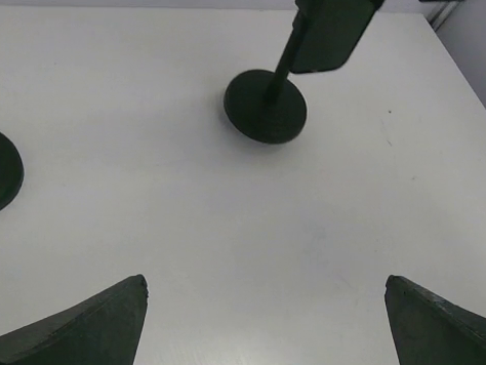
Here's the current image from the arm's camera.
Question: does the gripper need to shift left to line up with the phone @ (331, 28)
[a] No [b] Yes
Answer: a

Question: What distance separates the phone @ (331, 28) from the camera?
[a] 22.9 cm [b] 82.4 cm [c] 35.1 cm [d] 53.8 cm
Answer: c

